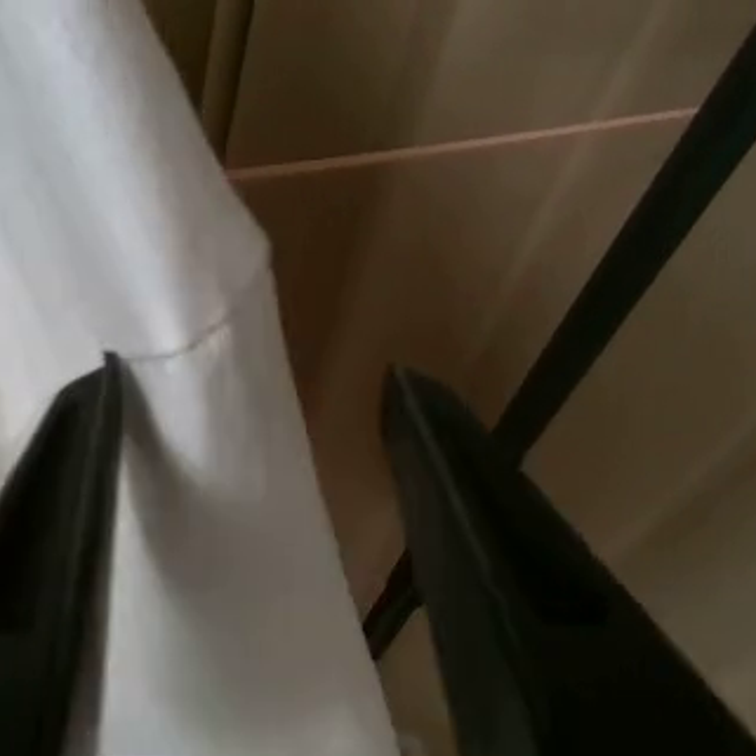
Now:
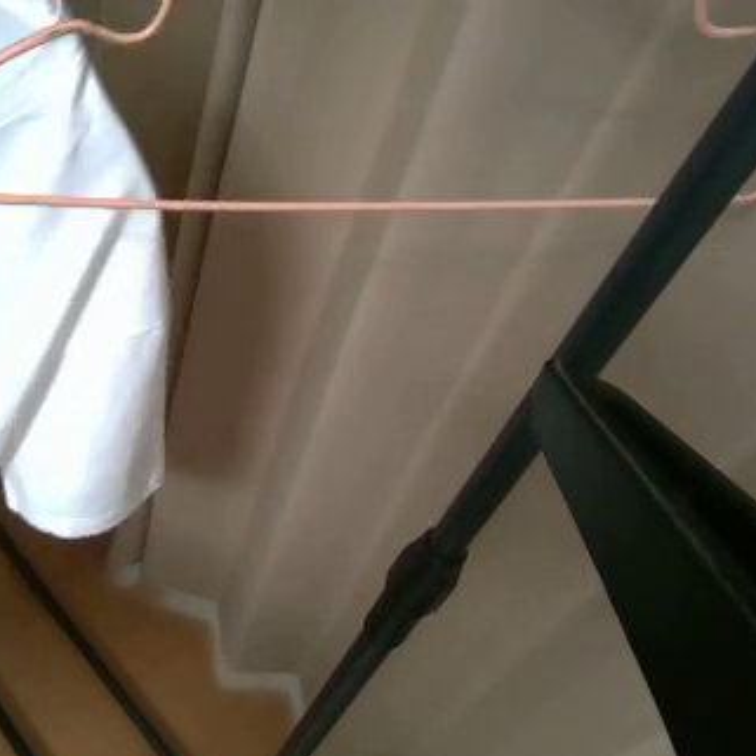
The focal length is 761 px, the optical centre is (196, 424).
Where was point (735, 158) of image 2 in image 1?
out of view
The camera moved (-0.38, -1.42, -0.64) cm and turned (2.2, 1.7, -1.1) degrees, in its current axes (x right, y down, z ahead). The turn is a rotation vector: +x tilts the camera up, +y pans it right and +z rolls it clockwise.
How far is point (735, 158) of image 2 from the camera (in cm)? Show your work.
In image 1: out of view, so can't triangulate
Estimated depth ≈ 24.7 cm
